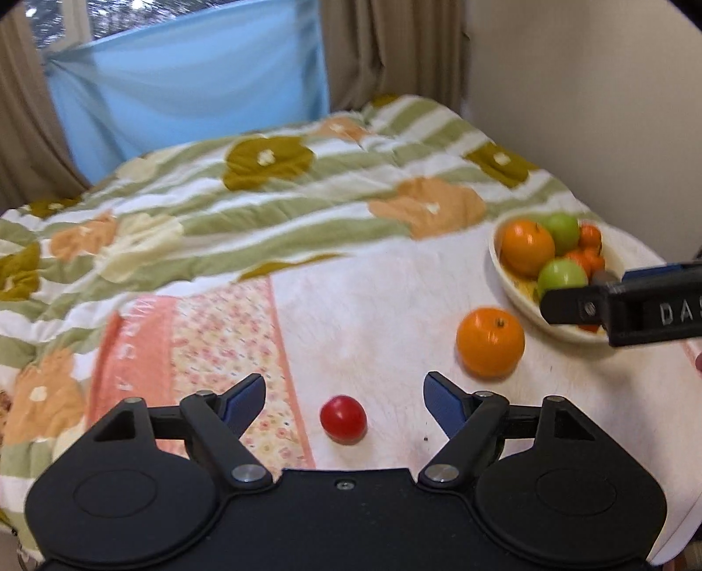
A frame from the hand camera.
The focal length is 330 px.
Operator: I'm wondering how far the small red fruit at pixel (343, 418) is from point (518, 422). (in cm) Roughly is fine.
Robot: approx. 14 cm
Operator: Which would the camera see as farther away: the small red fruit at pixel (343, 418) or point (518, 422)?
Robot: the small red fruit at pixel (343, 418)
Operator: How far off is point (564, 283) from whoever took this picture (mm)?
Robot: approx. 249 mm
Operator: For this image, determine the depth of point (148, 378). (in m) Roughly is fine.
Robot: approx. 0.25 m
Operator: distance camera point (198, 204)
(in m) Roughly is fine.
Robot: approx. 0.75 m
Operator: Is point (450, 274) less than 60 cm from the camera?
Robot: yes
